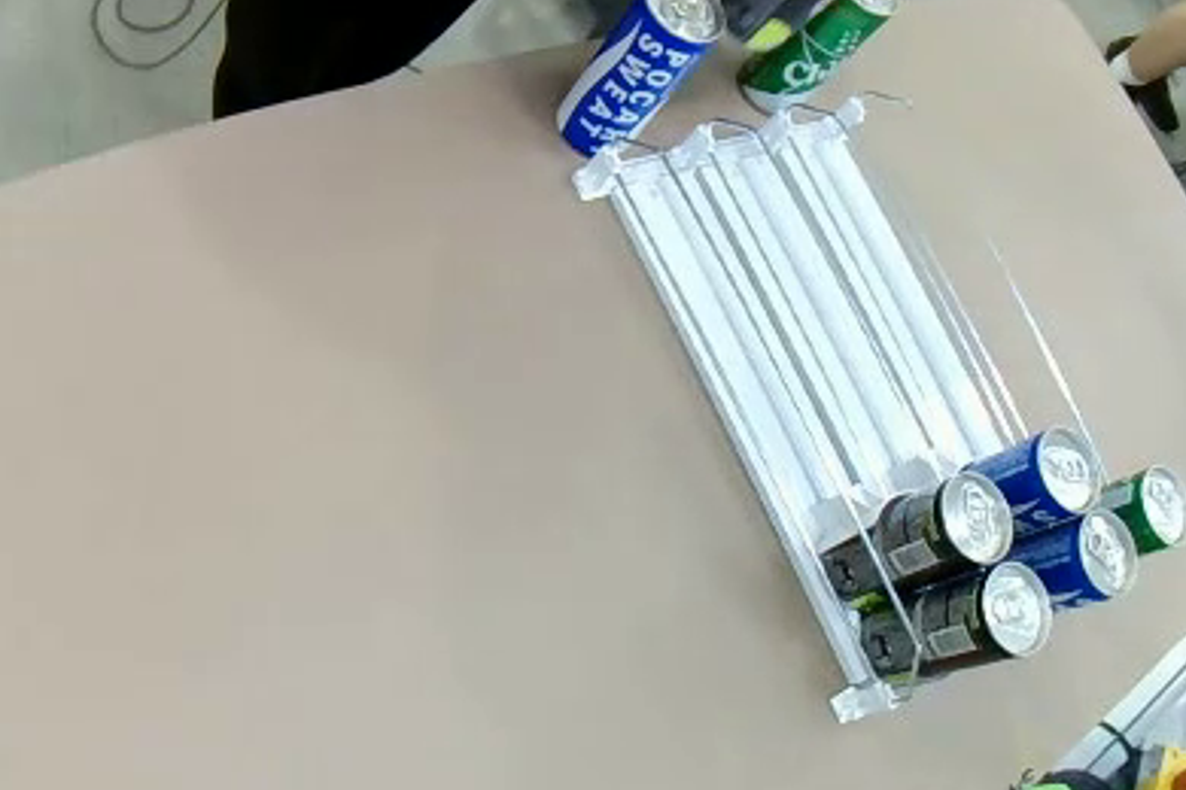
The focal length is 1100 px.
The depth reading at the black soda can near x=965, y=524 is 0.571 metres.
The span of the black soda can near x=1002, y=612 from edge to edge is 0.049 metres.
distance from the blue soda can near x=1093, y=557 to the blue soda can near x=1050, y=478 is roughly 0.052 metres
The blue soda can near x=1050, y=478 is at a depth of 0.588 metres.
